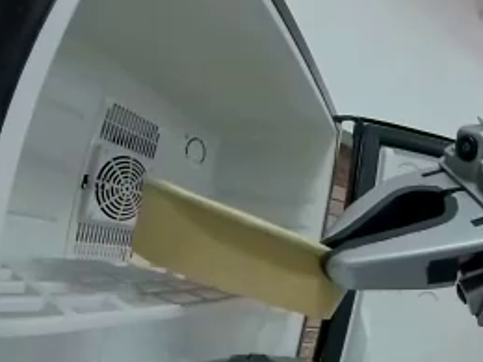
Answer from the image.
1. How long is it, the container?
13.4 centimetres
2. How far is the container from where the picture was taken?
16.1 centimetres
